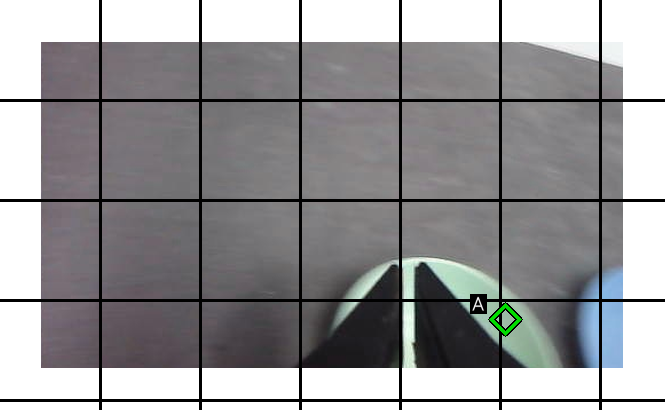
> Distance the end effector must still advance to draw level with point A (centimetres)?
17.6 cm
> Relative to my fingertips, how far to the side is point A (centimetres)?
6.2 cm to the right
